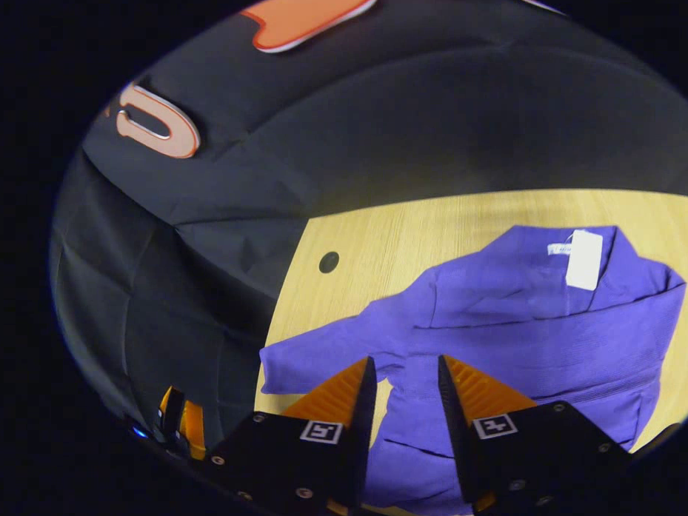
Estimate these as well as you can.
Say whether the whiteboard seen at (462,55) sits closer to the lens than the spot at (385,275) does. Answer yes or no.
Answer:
not in frame
Straight-line distance, the spot at (457,295) to the spot at (435,263), in cm? Round it. Digits only.
Answer:
7
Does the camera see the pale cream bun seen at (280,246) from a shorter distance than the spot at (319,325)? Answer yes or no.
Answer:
can't see any pale cream bun
Locate the purple garment and estimate the distance from the camera (cm).
Answer:
(513,340), 22 cm
I need to know which of the spot at (403,200) and the spot at (433,89) is farther from the camera.
Answer:
spot at (403,200)
